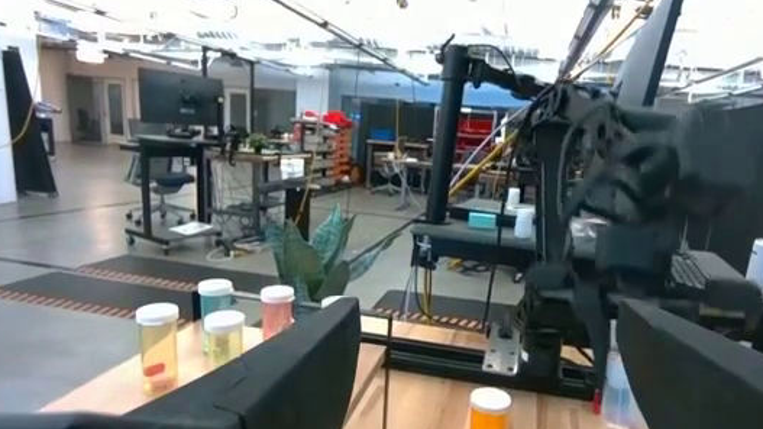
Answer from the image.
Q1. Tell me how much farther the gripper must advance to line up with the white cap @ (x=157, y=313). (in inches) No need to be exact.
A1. 8 inches

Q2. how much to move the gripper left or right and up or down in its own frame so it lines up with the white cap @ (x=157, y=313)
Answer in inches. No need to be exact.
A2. left by 9 inches and down by 4 inches

